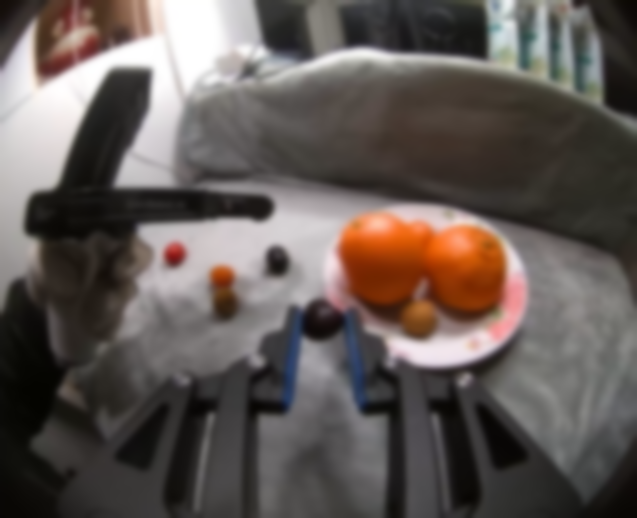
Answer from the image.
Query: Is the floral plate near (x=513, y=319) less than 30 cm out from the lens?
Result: Yes
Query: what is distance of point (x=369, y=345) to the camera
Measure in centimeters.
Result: 8.8 cm
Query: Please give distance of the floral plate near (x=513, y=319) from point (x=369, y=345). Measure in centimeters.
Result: 13.4 cm
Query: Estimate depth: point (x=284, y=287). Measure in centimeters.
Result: 24.0 cm
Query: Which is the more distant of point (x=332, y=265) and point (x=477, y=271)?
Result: Point (x=332, y=265)
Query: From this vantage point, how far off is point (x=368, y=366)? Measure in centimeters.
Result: 7.5 cm
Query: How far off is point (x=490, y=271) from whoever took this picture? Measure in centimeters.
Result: 14.6 cm
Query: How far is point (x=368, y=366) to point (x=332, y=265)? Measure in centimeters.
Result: 13.8 cm
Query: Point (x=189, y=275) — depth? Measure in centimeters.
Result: 27.6 cm
